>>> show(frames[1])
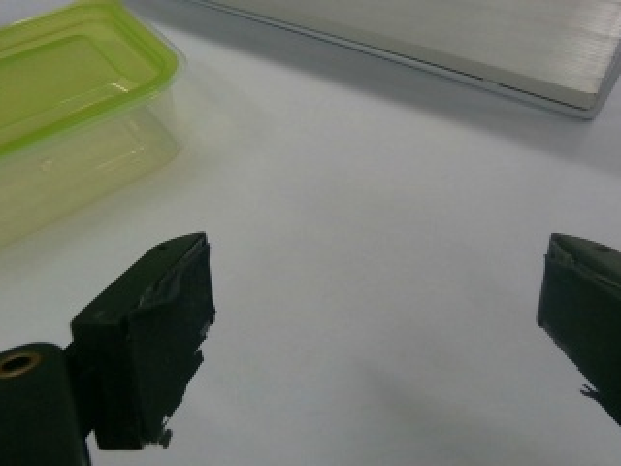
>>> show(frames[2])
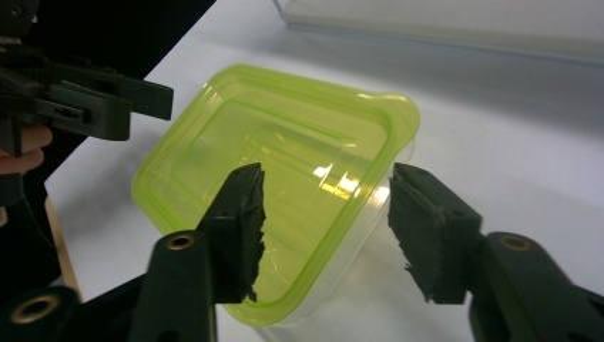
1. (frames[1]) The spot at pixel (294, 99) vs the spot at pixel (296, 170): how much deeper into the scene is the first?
3.7 cm.
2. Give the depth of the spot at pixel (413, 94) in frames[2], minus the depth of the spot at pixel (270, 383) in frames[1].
3.8 cm.
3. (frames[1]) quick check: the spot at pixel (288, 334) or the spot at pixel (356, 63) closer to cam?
The spot at pixel (288, 334).
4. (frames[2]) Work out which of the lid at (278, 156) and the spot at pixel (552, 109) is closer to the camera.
The spot at pixel (552, 109).
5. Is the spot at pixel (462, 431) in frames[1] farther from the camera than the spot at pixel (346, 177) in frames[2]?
No.
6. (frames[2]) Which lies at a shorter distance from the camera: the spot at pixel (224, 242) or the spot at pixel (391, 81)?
The spot at pixel (224, 242).
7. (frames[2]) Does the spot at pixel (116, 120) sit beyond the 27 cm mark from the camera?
No.
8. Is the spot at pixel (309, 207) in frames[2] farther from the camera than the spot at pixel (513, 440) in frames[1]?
Yes.
